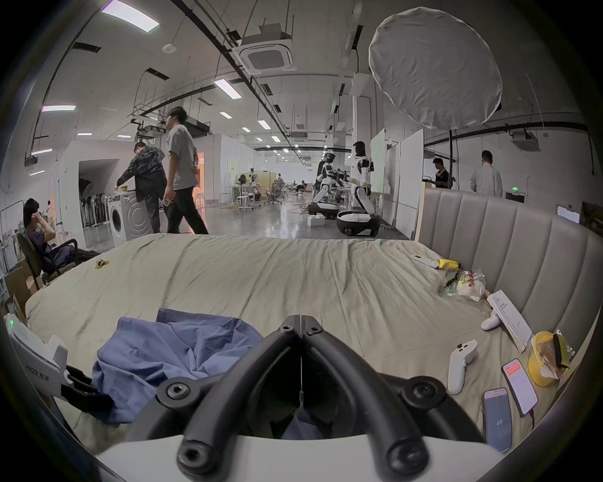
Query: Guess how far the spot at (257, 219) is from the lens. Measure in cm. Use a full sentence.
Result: Seen from the camera, the spot at (257, 219) lies at a depth of 417 centimeters.
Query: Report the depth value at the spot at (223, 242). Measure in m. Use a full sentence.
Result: The spot at (223, 242) is at a depth of 0.92 meters.
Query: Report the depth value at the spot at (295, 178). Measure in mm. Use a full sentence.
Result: The spot at (295, 178) sits 6876 millimeters from the camera.
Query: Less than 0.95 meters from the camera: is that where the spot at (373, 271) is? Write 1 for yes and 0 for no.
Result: 1
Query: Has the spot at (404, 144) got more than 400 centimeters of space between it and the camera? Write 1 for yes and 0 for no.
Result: 0
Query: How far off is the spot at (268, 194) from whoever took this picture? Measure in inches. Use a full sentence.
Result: Seen from the camera, the spot at (268, 194) lies at a depth of 254 inches.
